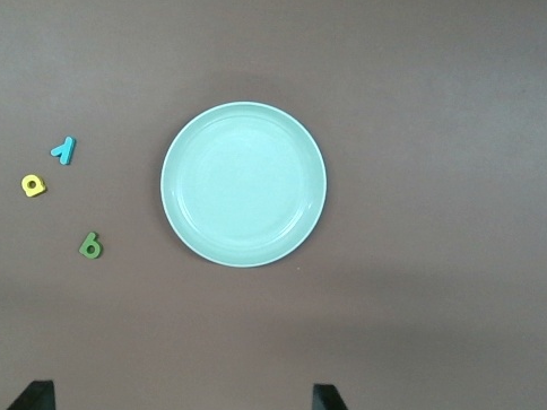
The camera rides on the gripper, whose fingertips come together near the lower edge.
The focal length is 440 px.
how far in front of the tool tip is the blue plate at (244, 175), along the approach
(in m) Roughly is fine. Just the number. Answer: 0.39
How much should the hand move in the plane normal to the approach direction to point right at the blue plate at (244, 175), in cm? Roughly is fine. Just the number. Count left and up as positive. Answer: -5, 9
